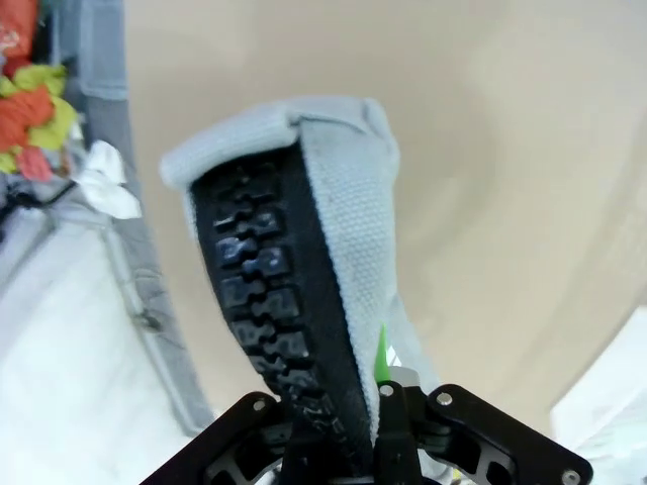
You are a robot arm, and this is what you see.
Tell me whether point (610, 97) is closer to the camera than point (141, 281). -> Yes.
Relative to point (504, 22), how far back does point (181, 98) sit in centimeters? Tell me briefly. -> By about 4.7 cm.
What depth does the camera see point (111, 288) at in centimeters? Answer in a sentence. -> Point (111, 288) sits about 152.4 cm away.
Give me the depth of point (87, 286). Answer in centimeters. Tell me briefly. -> Approximately 135.0 cm.
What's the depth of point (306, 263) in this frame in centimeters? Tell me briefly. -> Around 6.7 cm.
